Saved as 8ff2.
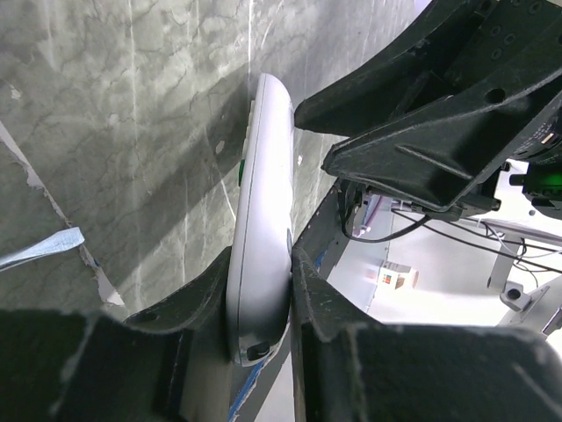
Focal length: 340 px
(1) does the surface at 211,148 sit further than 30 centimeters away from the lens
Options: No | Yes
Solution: No
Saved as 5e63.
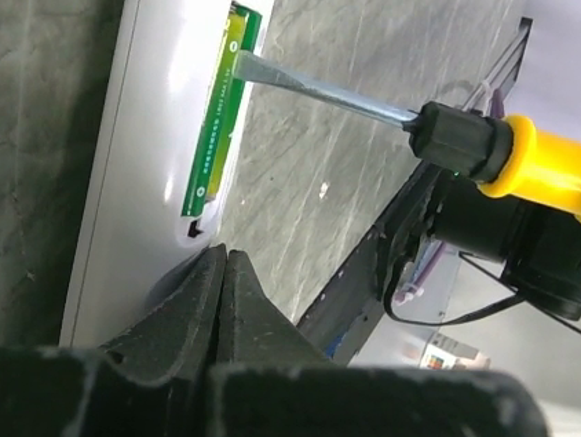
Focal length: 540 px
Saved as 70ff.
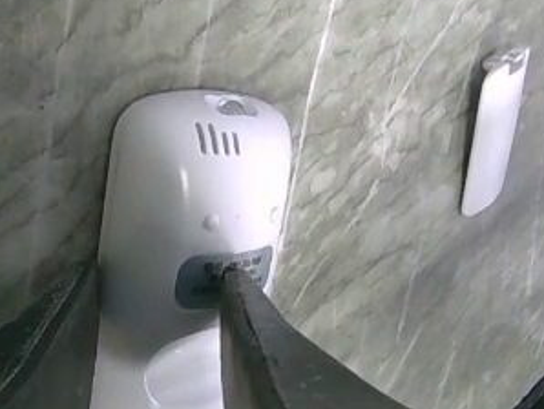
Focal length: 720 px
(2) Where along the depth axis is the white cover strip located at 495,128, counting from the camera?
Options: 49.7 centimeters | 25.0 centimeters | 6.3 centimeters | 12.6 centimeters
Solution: 25.0 centimeters
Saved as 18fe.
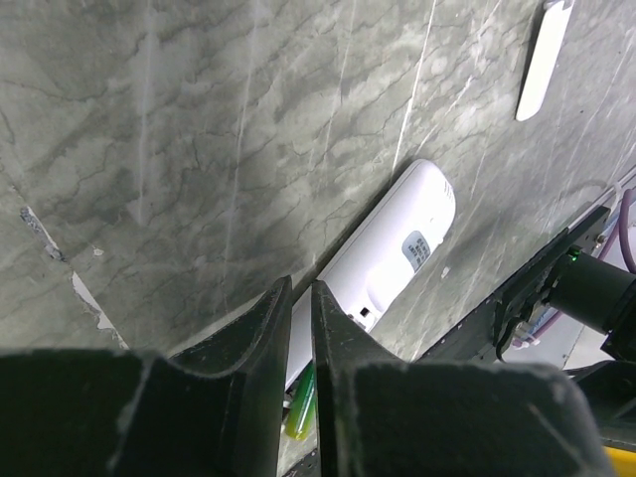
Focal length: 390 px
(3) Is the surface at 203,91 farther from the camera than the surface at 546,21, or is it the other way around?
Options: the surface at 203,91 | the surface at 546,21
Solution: the surface at 546,21
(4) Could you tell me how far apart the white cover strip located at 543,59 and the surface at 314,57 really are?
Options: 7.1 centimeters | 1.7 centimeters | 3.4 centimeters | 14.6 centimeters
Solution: 14.6 centimeters
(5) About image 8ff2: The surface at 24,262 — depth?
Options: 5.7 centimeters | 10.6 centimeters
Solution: 10.6 centimeters
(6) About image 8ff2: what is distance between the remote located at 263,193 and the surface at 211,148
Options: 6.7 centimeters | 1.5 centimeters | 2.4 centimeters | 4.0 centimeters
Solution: 6.7 centimeters
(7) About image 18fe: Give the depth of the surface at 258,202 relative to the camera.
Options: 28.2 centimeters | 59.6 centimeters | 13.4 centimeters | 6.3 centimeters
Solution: 13.4 centimeters
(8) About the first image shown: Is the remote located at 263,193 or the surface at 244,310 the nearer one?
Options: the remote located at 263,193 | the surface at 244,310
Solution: the surface at 244,310
